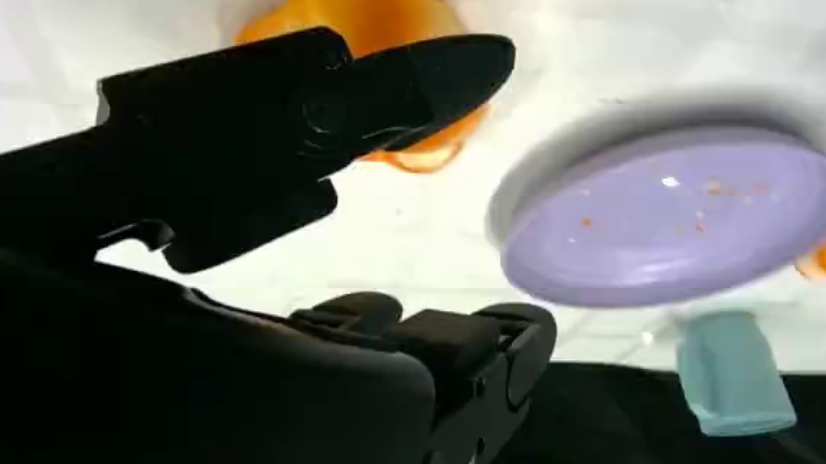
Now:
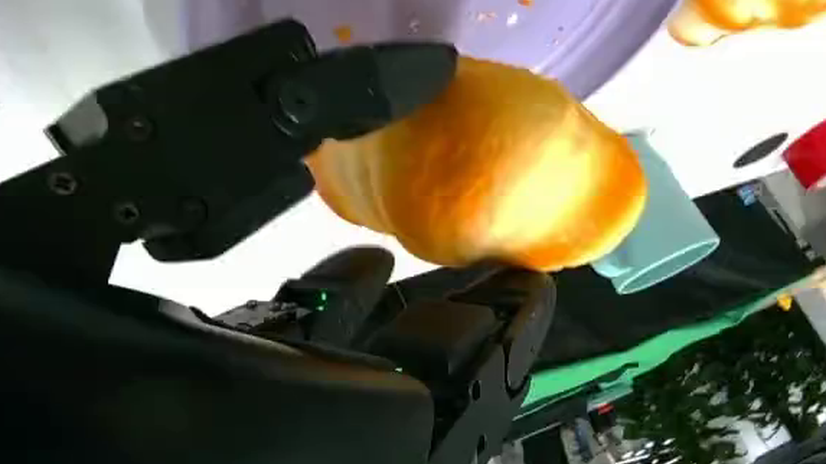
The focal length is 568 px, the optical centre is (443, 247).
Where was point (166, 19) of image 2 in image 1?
[505, 198]
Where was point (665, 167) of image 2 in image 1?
[766, 347]
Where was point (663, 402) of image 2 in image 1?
out of view
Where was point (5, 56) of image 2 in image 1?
[423, 197]
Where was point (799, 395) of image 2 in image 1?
out of view
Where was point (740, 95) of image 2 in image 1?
out of view
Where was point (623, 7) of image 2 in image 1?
[763, 246]
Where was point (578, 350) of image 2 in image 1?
out of view
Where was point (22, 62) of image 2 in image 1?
[427, 200]
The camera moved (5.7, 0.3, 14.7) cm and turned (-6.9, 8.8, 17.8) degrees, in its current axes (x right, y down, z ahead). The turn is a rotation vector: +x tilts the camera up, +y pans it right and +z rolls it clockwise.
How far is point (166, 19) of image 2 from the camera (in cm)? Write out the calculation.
Match in image 1: (505, 198)
Lens distortion: small
Corrected for the turn = (505, 198) rotated by (6.9, -8.8, -17.8) degrees = (390, 126)
Parallax in x = 390 - 166 = 224 px
Pixels from centre = 390 - 443 = -53 px
Depth = (focal length * move right - pixels from centre * move ahead) / parallax = (568 * 5.7 - (-53) * 14.7) / 224 = (3237.6 - (-779.1)) / 224 = 4016.7 / 224 = 17.9 cm
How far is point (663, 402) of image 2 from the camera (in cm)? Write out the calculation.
Match in image 1: out of view, so can't triangulate
Depth by eye: about 357.3 cm
